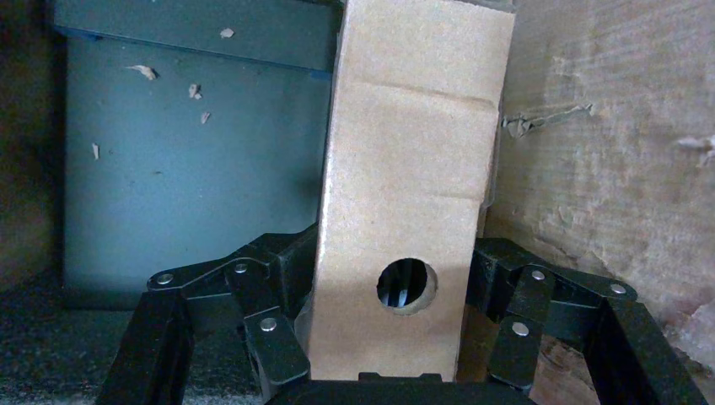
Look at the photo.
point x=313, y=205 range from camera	27 cm
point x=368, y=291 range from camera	12 cm
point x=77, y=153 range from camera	24 cm
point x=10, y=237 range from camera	22 cm
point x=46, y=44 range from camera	22 cm
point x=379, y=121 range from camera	12 cm
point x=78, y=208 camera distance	24 cm
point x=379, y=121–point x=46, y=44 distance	23 cm
